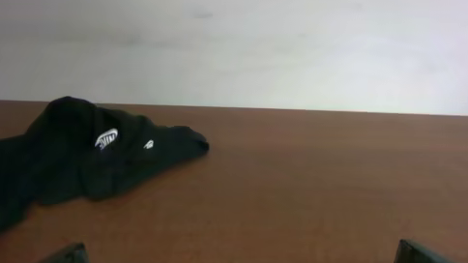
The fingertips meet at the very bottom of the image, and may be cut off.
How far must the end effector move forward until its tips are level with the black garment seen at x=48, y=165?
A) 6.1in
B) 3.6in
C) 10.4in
C
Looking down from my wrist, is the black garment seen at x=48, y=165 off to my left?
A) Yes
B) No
A
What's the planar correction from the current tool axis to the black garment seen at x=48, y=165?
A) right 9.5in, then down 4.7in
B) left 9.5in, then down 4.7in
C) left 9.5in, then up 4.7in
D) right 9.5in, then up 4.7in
B
